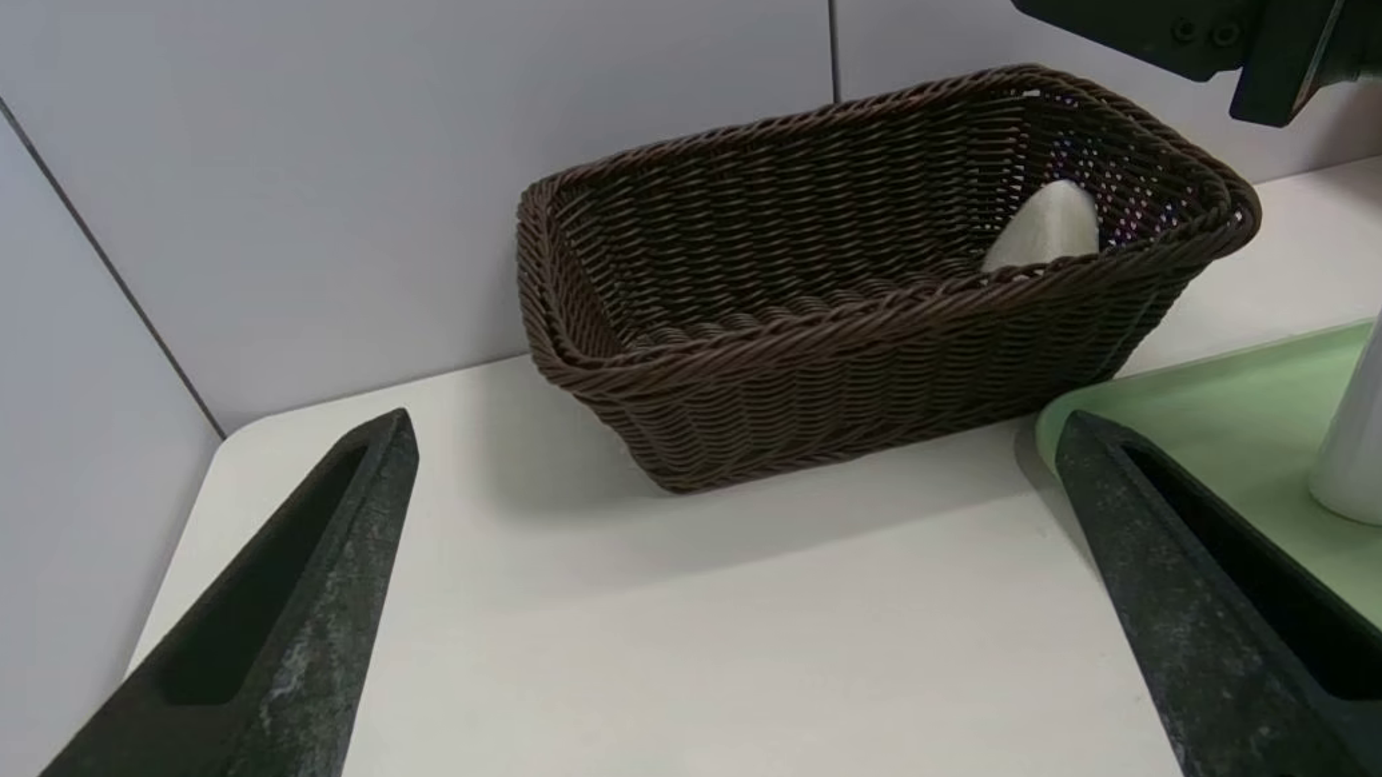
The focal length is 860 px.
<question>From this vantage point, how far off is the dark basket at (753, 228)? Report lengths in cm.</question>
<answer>48.4</answer>
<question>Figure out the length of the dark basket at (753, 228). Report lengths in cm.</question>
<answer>29.2</answer>
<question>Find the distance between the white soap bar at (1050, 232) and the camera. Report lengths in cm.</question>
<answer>36.1</answer>
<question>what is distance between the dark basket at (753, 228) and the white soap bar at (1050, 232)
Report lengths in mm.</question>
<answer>169</answer>
